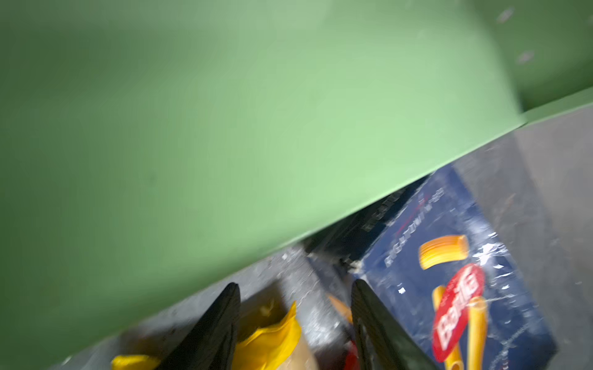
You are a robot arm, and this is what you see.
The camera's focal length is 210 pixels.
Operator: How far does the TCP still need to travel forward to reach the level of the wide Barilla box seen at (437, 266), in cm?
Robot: 5.6 centimeters.
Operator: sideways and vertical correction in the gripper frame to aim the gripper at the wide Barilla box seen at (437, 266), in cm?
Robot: 11.6 centimeters to the right, 4.9 centimeters down.
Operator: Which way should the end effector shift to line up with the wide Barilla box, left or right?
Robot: Right.
